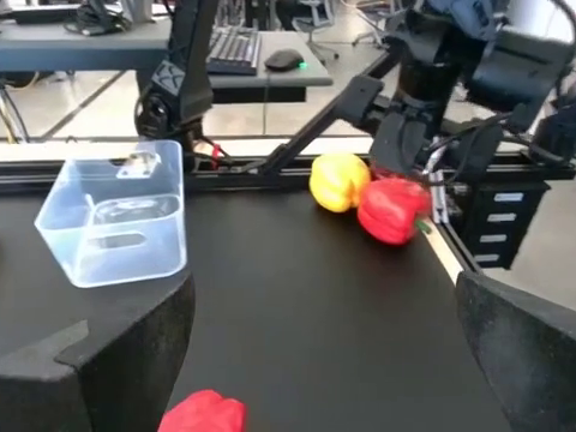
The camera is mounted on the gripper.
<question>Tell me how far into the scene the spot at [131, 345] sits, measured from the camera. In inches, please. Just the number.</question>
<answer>2.8</answer>
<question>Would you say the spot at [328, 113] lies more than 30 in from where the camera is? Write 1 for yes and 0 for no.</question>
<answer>0</answer>
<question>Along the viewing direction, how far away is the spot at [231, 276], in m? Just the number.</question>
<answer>0.430</answer>
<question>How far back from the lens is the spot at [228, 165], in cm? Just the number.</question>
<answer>60.7</answer>
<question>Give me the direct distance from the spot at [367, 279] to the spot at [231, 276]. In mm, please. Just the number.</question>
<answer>151</answer>
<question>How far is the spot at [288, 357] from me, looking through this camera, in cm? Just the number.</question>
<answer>34.4</answer>
